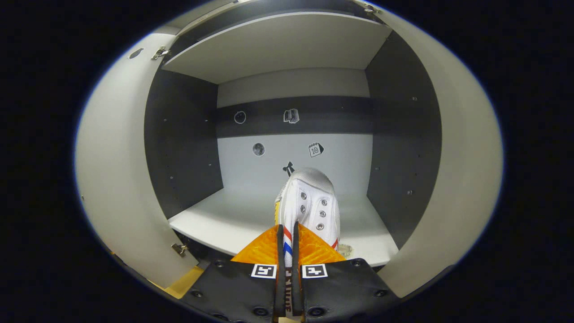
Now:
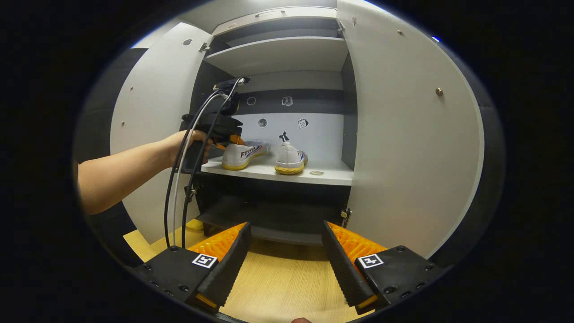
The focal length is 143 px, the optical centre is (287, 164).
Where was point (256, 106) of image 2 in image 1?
[248, 125]
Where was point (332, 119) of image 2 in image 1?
[357, 141]
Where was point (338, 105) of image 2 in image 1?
[365, 121]
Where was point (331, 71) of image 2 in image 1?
[351, 69]
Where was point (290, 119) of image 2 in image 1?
[297, 143]
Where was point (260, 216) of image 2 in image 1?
hidden
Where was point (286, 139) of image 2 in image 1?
[292, 171]
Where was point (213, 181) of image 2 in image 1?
hidden
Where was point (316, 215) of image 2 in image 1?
hidden
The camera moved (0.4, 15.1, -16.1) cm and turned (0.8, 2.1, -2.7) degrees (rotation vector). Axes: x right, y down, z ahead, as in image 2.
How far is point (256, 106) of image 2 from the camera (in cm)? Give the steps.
Match in image 1: (248, 125)
Lens distortion: too large to triangulate
Depth ≈ 56.9 cm
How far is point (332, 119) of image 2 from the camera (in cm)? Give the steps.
Match in image 1: (357, 141)
Lens distortion: too large to triangulate
Depth ≈ 52.7 cm
